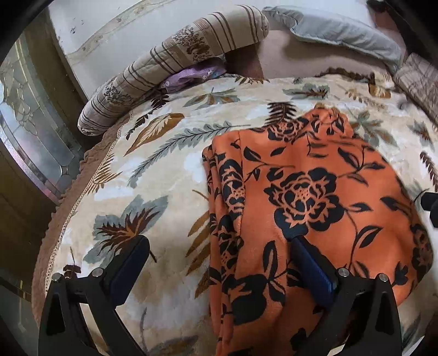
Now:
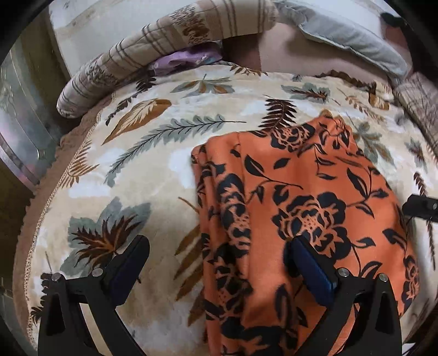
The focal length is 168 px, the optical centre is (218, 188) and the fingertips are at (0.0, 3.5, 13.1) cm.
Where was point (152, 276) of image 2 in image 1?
[166, 255]
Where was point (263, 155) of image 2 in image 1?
[261, 147]
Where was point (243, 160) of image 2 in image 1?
[242, 150]
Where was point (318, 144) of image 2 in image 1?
[311, 131]
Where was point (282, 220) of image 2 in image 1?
[275, 192]
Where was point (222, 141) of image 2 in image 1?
[224, 137]
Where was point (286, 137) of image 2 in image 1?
[282, 130]
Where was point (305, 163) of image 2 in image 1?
[298, 147]
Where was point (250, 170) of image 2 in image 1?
[248, 157]
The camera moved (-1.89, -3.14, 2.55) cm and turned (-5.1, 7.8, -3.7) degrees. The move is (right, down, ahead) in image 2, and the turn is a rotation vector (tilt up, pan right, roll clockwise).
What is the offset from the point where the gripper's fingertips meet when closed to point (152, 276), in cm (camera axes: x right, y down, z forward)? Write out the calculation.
Same point in image 1: (166, 255)
Lens distortion: too large to triangulate
Depth ≈ 13.8 cm
Right of the camera ≈ -6.5 cm
Down from the camera ≈ 8.5 cm
From the fingertips = (right, down, depth) − fingertips = (-6.5, 8.5, 13.8) − (0.0, 3.5, 13.1) = (-6.5, 5.0, 0.7) cm
Between the fingers? no
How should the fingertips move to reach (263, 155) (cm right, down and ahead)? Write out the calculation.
Same point in image 1: (261, 147)
Lens distortion: small
With the camera's turn undone = (261, 147) rotated by (5.1, -7.8, 3.7) degrees = (241, 134)
Parallax in x = 241 − 263 = -22 px
Pixels from centre = 241 − 218 = 23 px
Depth = (focal length × move right − pixels from centre × move ahead) / parallax = (168 × (-1.89) − 23 × 2.55) / (-22) = (-317.52 − 58.65) / (-22) = -376.17 / (-22) = 17.1 cm
Right of the camera = (x − centre x) × depth / focal length = (263 − 218) × 17.1 / 168 = 4.6 cm
Down from the camera = (y − centre y) × depth / focal length = (155 − 188) × 17.1 / 168 = -3.4 cm
From the fingertips = (right, down, depth) − fingertips = (4.6, -3.4, 17.1) − (0.0, 3.5, 13.1) = (4.6, -6.9, 4.0) cm
Between the fingers? no
